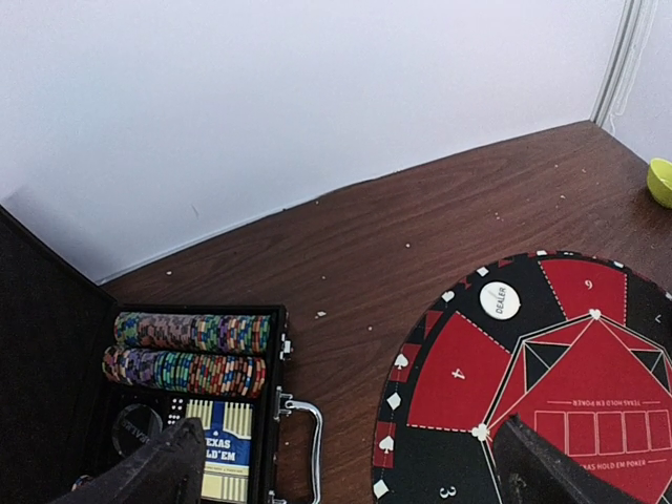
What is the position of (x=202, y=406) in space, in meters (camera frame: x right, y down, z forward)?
(-0.131, 0.131, 0.285)

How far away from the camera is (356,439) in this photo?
29.2cm

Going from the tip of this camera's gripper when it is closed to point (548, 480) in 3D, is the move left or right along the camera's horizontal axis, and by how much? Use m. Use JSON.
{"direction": "right", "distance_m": 0.045}

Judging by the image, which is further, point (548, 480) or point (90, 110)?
point (90, 110)

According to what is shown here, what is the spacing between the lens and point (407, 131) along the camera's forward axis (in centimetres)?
49.3

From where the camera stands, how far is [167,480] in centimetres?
7.2

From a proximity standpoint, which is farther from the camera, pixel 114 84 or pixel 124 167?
pixel 124 167

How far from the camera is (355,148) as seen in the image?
1.564ft

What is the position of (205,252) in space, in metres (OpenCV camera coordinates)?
(-0.185, -0.013, 0.440)

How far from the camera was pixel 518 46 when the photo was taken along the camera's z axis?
1.470ft

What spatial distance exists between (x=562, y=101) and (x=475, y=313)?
1.748 feet

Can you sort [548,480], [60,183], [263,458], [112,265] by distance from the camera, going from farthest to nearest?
1. [112,265]
2. [60,183]
3. [263,458]
4. [548,480]

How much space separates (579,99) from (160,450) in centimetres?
85.7

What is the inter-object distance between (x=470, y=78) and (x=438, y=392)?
44.1 cm

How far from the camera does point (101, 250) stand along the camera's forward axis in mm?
407

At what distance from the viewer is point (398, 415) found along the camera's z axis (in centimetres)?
30.2

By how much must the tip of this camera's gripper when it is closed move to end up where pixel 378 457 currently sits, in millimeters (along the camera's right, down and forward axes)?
(28, 119, 185)

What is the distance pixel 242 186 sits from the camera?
0.445m

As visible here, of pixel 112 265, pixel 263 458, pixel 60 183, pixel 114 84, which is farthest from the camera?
pixel 112 265

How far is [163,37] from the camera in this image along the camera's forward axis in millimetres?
274

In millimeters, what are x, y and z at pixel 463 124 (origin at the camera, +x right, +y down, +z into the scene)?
(191, -224, 523)

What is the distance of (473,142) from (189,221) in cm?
47.0

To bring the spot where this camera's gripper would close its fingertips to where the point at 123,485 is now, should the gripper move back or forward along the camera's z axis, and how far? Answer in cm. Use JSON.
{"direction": "back", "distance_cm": 3.9}

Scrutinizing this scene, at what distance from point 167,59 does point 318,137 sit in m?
0.215

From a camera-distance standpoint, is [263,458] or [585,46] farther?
[585,46]

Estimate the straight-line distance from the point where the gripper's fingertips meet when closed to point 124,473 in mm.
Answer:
62

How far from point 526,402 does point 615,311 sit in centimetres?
18.2
